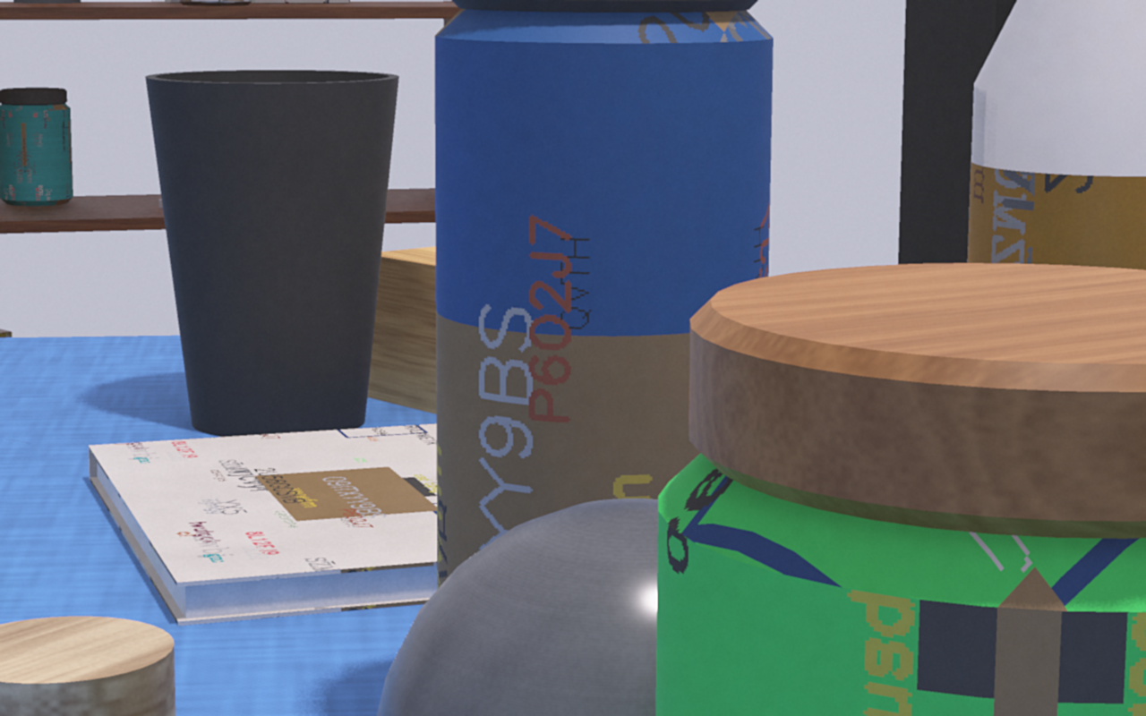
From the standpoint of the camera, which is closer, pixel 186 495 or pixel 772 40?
pixel 772 40

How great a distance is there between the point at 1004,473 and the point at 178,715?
11.40 inches

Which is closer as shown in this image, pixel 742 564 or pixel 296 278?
pixel 742 564

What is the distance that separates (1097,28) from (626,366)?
14.8 cm

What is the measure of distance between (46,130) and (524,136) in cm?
209.5

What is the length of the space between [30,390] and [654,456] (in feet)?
1.40

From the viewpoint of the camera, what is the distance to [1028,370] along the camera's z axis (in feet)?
0.64

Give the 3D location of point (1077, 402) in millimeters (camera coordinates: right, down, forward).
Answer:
(42, 4, 194)

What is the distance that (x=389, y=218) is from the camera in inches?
94.49

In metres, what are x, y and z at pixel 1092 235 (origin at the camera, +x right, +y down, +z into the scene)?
(0.109, -0.026, 0.490)

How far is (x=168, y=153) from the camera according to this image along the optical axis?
700mm

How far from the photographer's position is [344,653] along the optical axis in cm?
49.7

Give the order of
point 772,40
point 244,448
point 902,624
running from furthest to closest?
point 244,448, point 772,40, point 902,624

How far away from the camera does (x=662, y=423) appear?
1.343 ft

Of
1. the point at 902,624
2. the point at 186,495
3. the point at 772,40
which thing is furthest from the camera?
the point at 186,495

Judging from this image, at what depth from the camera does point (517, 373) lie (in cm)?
41.0

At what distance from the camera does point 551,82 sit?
399mm

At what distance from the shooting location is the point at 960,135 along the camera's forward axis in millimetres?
3805

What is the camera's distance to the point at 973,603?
19.6cm

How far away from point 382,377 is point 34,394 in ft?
0.39

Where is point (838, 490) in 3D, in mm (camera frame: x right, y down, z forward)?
(23, 11, 204)

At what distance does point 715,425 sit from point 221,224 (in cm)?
49.3

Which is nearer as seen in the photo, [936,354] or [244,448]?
[936,354]
